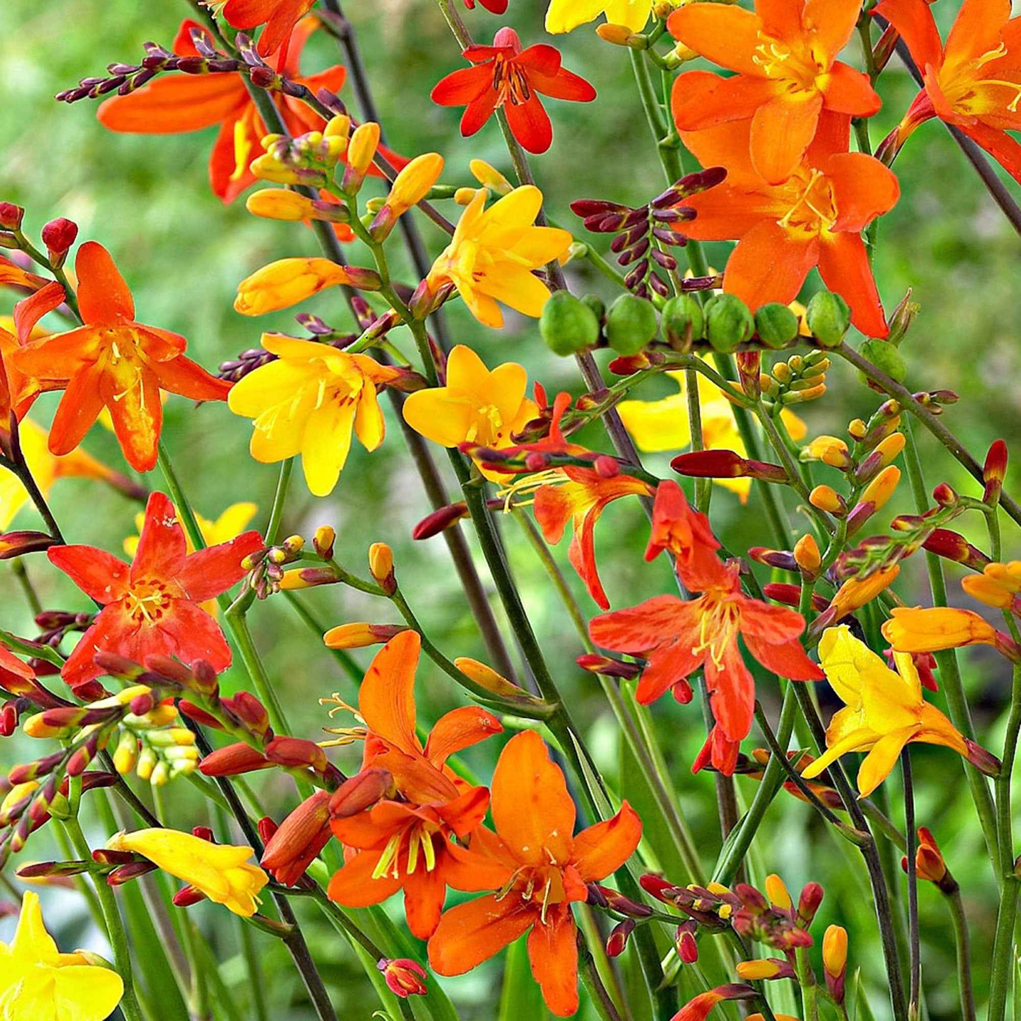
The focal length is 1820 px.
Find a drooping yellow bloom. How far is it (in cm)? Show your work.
Pixel: (678, 427)
Edge pixels: (616, 408), (802, 437)
Size in pixels = √((802 − 616)² + (437 − 408)²) = 188 px
True size ≈ 4.0 cm
Depth = focal length × true size / size in pixels = 1820 × 4.0 / 188 = 38.7 cm
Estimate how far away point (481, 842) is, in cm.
29.3
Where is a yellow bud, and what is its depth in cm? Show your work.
Pixel: (286, 284)
Edge pixels: (234, 301), (342, 266)
Size in pixels = √((342 − 234)² + (301 − 266)²) = 114 px
True size ≈ 1.8 cm
Depth = focal length × true size / size in pixels = 1820 × 1.8 / 114 = 28.7 cm
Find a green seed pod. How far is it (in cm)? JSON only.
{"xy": [567, 323], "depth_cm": 25.6}
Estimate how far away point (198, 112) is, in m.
0.40
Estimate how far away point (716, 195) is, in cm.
29.4
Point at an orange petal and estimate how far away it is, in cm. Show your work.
Pixel: (175, 105)
Edge pixels: (98, 117), (247, 93)
Size in pixels = √((247 − 98)² + (117 − 93)²) = 151 px
True size ≈ 3.3 cm
Depth = focal length × true size / size in pixels = 1820 × 3.3 / 151 = 39.8 cm
